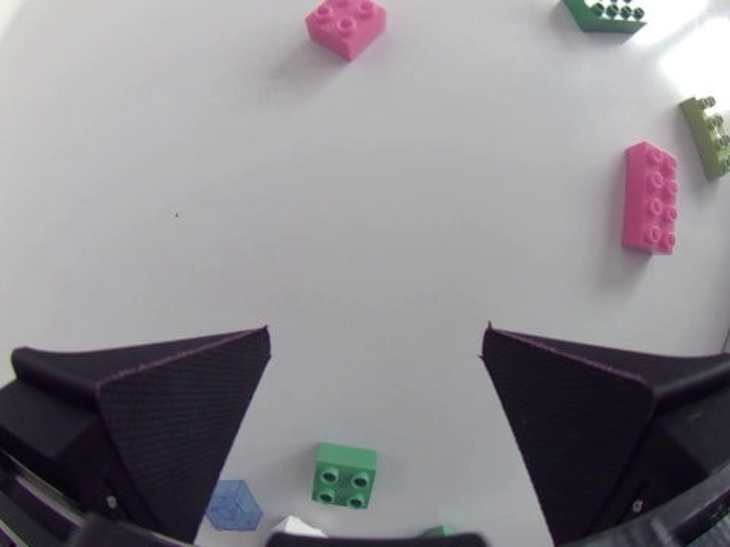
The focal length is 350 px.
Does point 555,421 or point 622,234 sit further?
point 622,234

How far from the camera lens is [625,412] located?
42mm

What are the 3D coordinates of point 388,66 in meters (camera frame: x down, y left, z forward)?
(-0.111, -0.012, 0.161)

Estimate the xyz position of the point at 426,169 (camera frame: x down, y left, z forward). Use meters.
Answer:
(-0.052, -0.031, 0.165)

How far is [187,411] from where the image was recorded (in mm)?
65

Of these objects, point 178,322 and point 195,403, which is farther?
point 178,322

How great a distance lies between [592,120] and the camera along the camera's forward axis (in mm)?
159

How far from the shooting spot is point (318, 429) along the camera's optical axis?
0.576 feet

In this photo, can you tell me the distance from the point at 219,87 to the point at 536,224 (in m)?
0.192

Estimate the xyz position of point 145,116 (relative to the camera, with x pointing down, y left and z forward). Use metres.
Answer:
(-0.095, 0.139, 0.168)

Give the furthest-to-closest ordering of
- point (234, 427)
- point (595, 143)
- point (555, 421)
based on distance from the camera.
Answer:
point (595, 143) > point (234, 427) > point (555, 421)

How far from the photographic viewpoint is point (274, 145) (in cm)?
16.6

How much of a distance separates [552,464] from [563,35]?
0.760 feet

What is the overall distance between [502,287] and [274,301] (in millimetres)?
116

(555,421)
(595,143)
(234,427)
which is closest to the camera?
(555,421)

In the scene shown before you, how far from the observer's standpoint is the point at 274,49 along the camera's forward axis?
0.533ft

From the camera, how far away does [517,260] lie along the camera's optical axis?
0.545ft

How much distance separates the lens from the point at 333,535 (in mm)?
182

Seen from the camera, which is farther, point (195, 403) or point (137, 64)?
point (137, 64)

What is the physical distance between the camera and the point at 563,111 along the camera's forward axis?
159 mm

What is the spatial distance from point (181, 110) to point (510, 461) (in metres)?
0.286

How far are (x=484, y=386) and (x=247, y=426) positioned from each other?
134 mm

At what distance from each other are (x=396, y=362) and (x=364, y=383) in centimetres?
2.0
